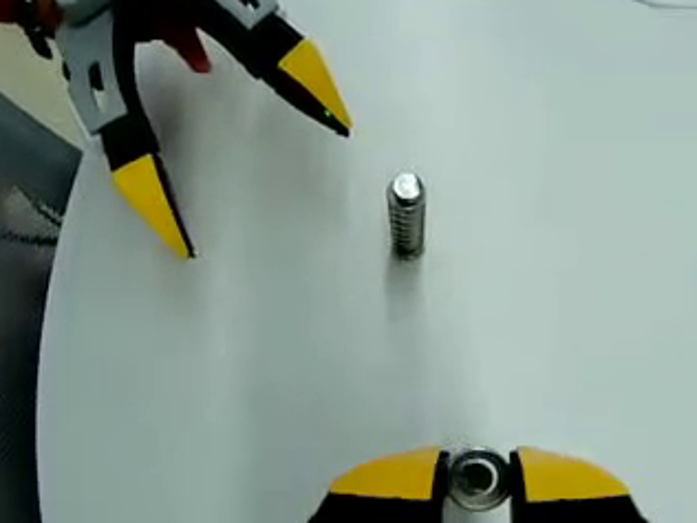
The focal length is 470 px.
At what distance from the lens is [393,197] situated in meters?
0.179

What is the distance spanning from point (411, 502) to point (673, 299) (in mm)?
199

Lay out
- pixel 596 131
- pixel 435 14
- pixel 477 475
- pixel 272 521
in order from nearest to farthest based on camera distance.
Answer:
pixel 477 475
pixel 272 521
pixel 596 131
pixel 435 14

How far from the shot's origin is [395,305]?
218 millimetres

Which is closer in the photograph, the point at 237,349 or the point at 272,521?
the point at 272,521

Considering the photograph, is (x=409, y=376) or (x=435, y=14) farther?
(x=435, y=14)

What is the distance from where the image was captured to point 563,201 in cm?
22.7

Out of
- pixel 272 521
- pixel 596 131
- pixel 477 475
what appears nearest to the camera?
pixel 477 475

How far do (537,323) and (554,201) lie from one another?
0.225ft

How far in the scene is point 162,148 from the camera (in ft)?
0.895

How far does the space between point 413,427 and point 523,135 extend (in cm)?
17.0

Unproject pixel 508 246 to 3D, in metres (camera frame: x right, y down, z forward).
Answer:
(0.079, -0.007, 0.222)

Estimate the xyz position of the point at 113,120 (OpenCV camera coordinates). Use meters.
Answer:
(-0.107, -0.057, 0.179)

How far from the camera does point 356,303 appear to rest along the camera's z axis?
221mm

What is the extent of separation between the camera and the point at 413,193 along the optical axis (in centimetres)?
17.5

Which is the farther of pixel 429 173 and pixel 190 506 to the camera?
pixel 429 173

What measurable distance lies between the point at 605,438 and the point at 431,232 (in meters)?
0.132

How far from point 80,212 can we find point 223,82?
126mm

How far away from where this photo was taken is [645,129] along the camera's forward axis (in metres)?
0.238

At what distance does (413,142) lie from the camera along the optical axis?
0.252 meters

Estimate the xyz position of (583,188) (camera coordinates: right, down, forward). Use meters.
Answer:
(0.127, -0.040, 0.228)

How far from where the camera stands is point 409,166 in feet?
0.808

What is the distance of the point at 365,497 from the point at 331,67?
0.261m
